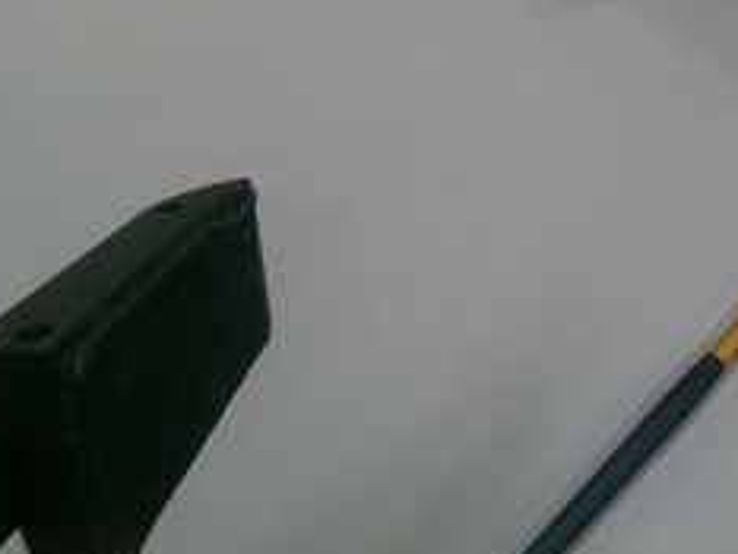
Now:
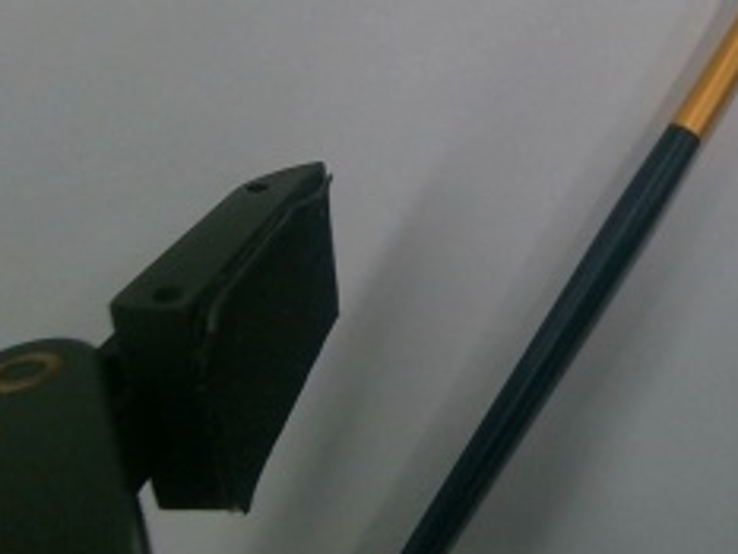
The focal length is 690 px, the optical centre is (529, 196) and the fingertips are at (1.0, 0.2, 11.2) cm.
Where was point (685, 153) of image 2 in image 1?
[713, 375]
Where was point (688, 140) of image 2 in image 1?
[717, 367]
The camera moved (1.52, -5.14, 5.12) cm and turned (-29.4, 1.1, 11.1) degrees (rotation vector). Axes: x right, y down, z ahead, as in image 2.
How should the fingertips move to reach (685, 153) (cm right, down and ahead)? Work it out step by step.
Match in image 1: (713, 375)
Lens distortion: small
With the camera's turn undone = (713, 375) rotated by (29.4, -1.1, -11.1) degrees = (697, -23)
Disparity in y = -23 - 153 = -176 px
Pixels from centre = -23 - 196 = -219 px
Depth = (focal length * move down - pixels from centre * move ahead) / disparity = (690 * (-5.14) - (-219) * 5.12) / (-176) = (-3546.6 - (-1121.28)) / (-176) = -2425.32 / (-176) = 13.8 cm
Right of the camera = (x - centre x) * depth / focal length = (685 - 529) * 13.8 / 690 = 3.1 cm
Down from the camera = (y - centre y) * depth / focal length = (153 - 196) * 13.8 / 690 = -0.9 cm
From the fingertips = (right, down, depth) - fingertips = (3.1, -0.9, 13.8) - (1.0, 0.2, 11.2) = (2.1, -1.1, 2.6) cm
Would the fingertips close on that exact spot? no
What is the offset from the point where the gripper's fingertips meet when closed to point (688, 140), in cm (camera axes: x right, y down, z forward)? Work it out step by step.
Match in image 1: (717, 367)
Lens distortion: small
With the camera's turn undone = (717, 367) rotated by (29.4, -1.1, -11.1) degrees = (701, -32)
Disparity in y = -32 - 140 = -172 px
Pixels from centre = -32 - 196 = -228 px
Depth = (focal length * move down - pixels from centre * move ahead) / disparity = (690 * (-5.14) - (-228) * 5.12) / (-172) = (-3546.6 - (-1167.36)) / (-172) = -2379.24 / (-172) = 13.8 cm
Right of the camera = (x - centre x) * depth / focal length = (688 - 529) * 13.8 / 690 = 3.2 cm
Down from the camera = (y - centre y) * depth / focal length = (140 - 196) * 13.8 / 690 = -1.1 cm
From the fingertips = (right, down, depth) - fingertips = (3.2, -1.1, 13.8) - (1.0, 0.2, 11.2) = (2.2, -1.3, 2.6) cm
Would the fingertips close on that exact spot? no
